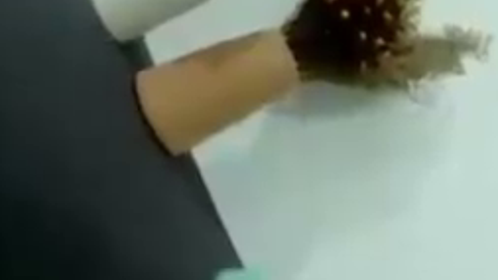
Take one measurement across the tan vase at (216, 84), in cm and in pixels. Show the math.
Real size ≈ 7.1 cm
Endpoints: (204, 48), (230, 122)
Size in the image = √((230 − 204)² + (122 − 48)²) = 78 px
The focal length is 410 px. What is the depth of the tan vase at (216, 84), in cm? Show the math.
Distance = focal length × real size / size in the image = 410 × 7.1 / 78 = 37.3 cm
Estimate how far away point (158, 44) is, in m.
0.52
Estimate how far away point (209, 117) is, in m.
0.37
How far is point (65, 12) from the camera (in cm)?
26.1
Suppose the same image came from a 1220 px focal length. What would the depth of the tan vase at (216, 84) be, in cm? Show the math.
Distance = focal length × real size / size in the image = 1220 × 7.1 / 78 = 111.1 cm
